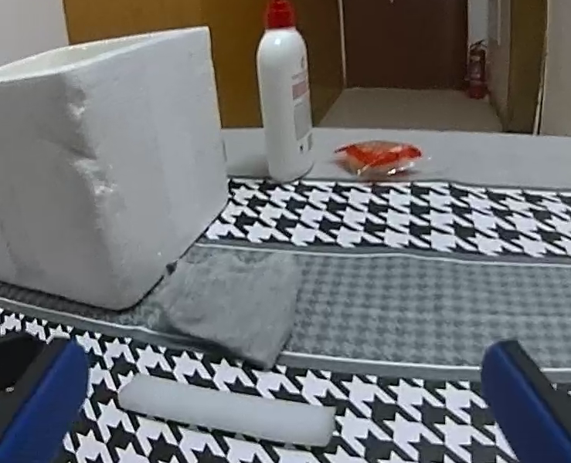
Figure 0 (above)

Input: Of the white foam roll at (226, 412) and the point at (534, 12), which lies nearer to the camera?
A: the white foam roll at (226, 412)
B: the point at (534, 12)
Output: A: the white foam roll at (226, 412)
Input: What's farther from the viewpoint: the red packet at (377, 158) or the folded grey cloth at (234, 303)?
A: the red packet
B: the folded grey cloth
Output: A: the red packet
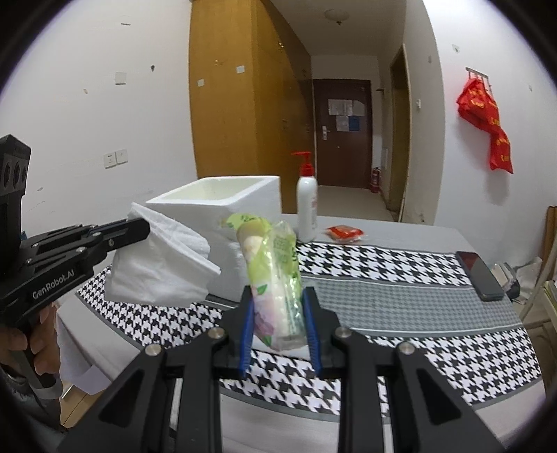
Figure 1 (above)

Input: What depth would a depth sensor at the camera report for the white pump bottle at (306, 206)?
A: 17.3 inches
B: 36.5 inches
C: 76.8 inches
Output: A: 17.3 inches
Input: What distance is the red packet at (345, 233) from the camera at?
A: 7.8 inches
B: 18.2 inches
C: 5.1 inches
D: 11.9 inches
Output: B: 18.2 inches
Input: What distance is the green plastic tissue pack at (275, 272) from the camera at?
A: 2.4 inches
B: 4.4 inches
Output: B: 4.4 inches
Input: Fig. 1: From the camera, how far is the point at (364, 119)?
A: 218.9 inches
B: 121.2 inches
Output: B: 121.2 inches
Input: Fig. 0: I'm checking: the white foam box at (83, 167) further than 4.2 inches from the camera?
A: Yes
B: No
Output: A: Yes
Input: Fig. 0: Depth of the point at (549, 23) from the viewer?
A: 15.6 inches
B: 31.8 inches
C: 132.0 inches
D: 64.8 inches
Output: D: 64.8 inches
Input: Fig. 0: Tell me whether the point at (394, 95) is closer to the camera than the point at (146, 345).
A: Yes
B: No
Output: B: No
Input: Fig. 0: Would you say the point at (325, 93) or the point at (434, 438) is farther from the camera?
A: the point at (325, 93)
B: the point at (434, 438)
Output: A: the point at (325, 93)
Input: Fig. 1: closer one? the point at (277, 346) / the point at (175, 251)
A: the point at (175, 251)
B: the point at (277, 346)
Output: B: the point at (277, 346)
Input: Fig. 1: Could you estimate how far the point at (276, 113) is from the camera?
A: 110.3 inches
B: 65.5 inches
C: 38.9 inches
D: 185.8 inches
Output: B: 65.5 inches
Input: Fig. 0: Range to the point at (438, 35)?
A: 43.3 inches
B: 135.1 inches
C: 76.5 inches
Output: B: 135.1 inches
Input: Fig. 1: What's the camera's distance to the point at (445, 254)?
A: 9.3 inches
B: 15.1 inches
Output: B: 15.1 inches
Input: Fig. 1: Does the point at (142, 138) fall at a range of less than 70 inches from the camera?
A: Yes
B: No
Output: A: Yes
